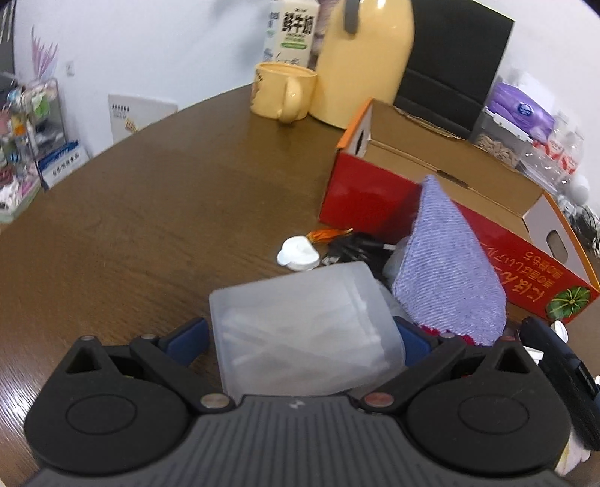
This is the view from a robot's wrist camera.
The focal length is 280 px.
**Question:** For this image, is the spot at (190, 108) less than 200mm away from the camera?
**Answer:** No

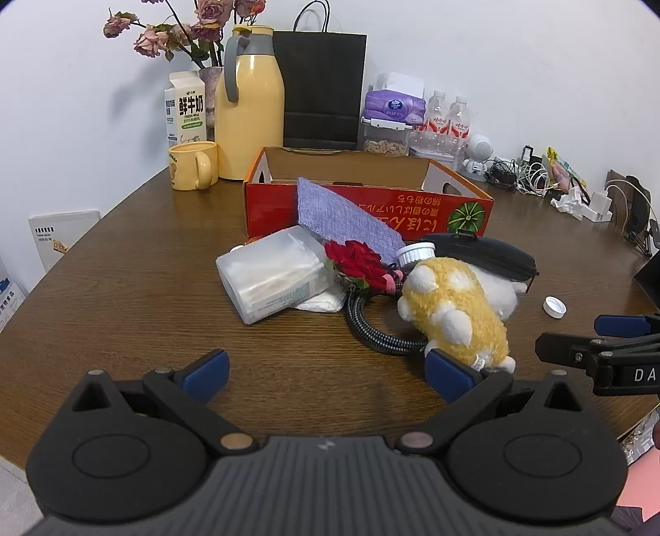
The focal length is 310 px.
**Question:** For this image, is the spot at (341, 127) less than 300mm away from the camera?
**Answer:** No

